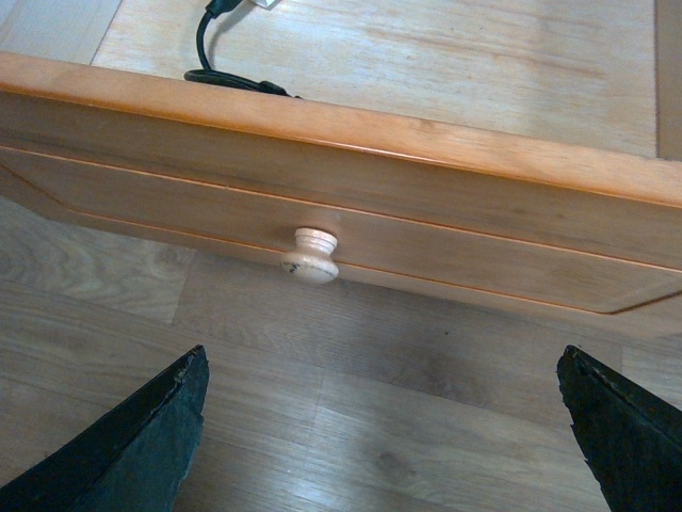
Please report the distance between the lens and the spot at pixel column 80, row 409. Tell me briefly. The spot at pixel column 80, row 409 has a depth from the camera of 48.7 centimeters.
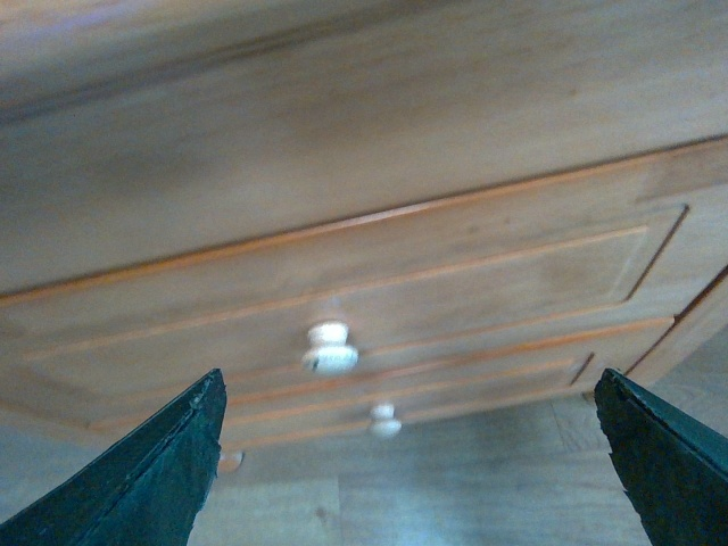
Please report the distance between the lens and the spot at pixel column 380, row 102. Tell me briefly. The spot at pixel column 380, row 102 has a depth from the camera of 9.6 centimeters.
